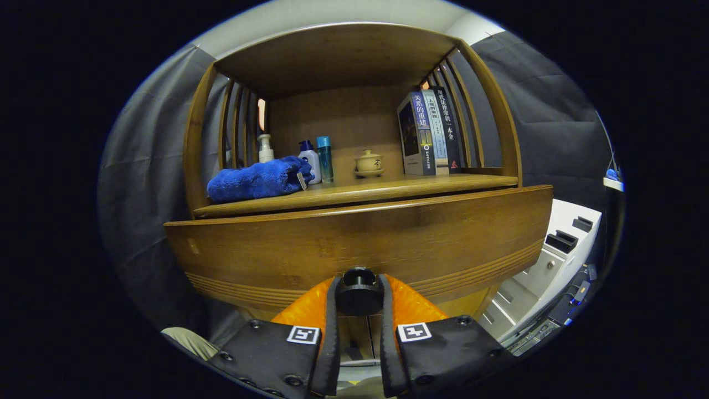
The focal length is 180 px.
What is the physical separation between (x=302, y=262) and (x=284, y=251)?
0.02m

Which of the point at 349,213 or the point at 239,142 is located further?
the point at 239,142

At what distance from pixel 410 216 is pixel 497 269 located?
144 millimetres

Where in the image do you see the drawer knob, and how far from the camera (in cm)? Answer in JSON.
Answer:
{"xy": [359, 290], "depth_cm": 11.2}

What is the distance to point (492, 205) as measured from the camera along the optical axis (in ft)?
0.46

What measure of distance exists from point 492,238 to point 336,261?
0.513 ft

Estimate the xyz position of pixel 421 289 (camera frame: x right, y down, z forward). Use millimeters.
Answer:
(60, 92, 153)

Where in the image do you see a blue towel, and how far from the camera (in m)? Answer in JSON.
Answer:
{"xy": [254, 180], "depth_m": 0.246}

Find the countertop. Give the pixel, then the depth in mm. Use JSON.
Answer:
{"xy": [388, 187], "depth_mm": 222}

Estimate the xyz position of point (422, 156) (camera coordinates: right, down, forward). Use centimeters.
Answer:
(14.5, -13.3, 38.6)

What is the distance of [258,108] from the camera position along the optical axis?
44.3 cm

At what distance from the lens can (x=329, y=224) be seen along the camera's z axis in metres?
0.14

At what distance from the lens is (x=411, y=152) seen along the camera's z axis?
0.45 metres

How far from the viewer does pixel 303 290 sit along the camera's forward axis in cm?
15.0

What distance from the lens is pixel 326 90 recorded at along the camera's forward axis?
498 mm

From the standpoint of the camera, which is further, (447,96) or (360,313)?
(447,96)

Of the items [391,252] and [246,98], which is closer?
[391,252]

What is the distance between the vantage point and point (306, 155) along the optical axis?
1.551 feet

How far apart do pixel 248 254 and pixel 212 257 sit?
0.06m

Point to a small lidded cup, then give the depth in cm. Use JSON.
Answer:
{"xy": [369, 162], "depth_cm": 47.4}

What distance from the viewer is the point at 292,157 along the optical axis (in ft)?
1.15
